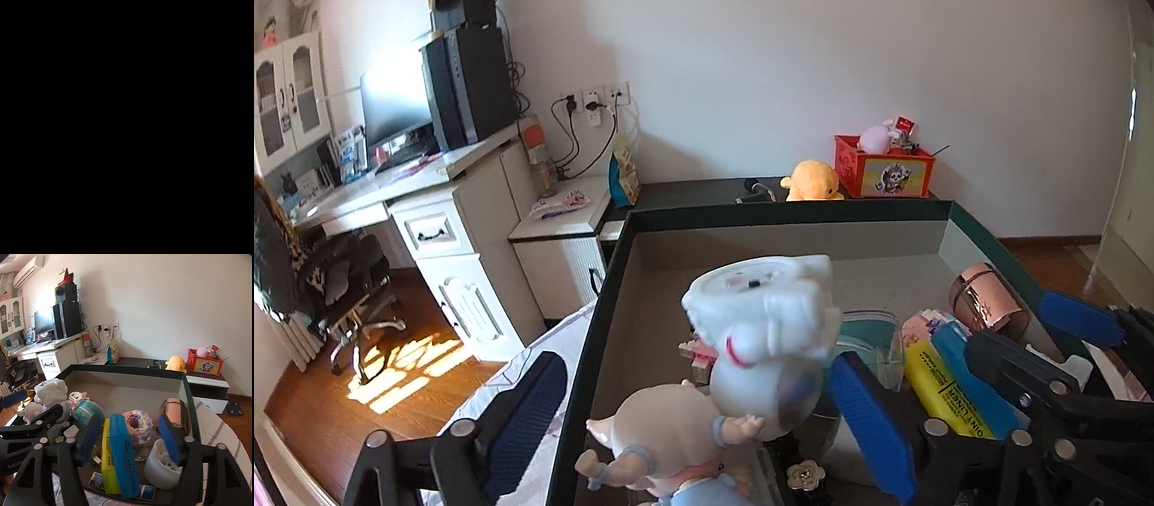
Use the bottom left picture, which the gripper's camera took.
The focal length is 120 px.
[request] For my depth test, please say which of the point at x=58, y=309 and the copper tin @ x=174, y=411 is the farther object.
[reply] Looking at the point at x=58, y=309 and the copper tin @ x=174, y=411, the one further back is the point at x=58, y=309.
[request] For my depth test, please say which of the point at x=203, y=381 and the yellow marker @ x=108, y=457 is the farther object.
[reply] Looking at the point at x=203, y=381 and the yellow marker @ x=108, y=457, the one further back is the point at x=203, y=381.
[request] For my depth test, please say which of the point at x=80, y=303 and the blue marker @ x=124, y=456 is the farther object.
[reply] Looking at the point at x=80, y=303 and the blue marker @ x=124, y=456, the one further back is the point at x=80, y=303.
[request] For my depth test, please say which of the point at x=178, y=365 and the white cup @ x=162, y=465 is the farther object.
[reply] Looking at the point at x=178, y=365 and the white cup @ x=162, y=465, the one further back is the point at x=178, y=365.
